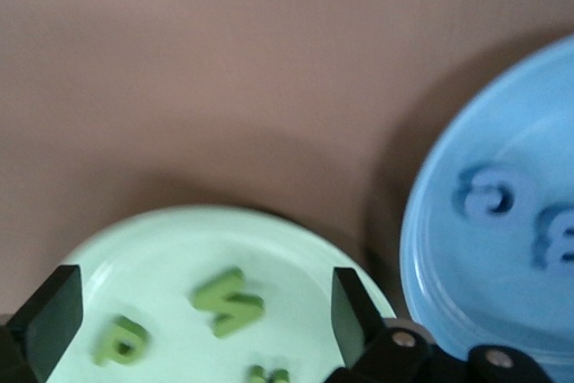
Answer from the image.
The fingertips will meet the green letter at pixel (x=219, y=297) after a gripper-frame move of 0.1 inches right, 1.4 inches down and 2.6 inches forward.
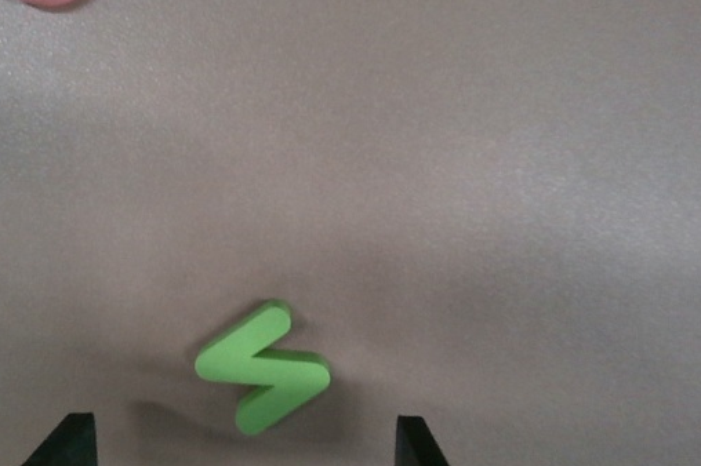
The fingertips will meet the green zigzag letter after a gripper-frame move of 0.6 inches right, 1.0 inches up and 0.2 inches back.
